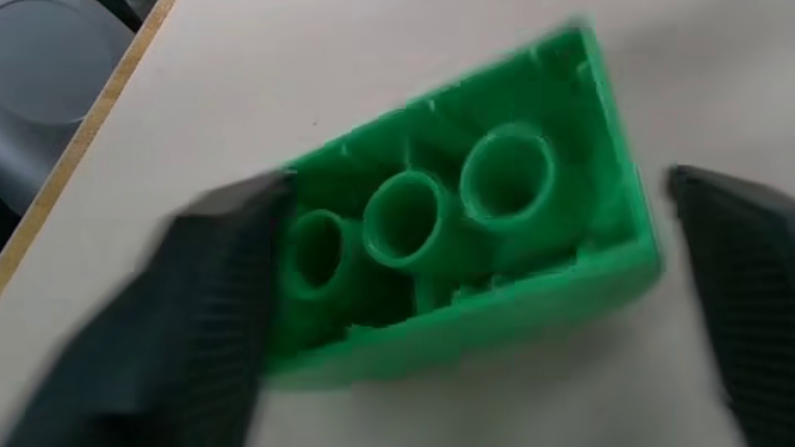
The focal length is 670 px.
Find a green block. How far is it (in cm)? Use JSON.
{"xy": [478, 220], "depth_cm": 8.5}
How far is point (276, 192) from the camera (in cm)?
9.6
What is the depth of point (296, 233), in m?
0.097
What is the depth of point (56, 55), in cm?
29.4
